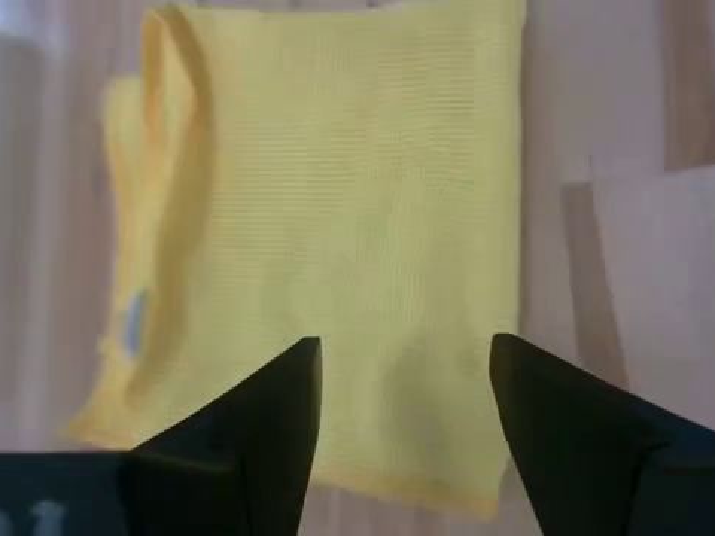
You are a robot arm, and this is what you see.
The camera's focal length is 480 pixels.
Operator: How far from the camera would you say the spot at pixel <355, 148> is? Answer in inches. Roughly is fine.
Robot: 6
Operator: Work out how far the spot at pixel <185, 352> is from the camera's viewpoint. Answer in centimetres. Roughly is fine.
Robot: 17
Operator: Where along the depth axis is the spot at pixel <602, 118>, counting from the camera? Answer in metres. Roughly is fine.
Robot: 0.14
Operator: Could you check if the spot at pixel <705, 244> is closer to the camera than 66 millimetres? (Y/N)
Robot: N
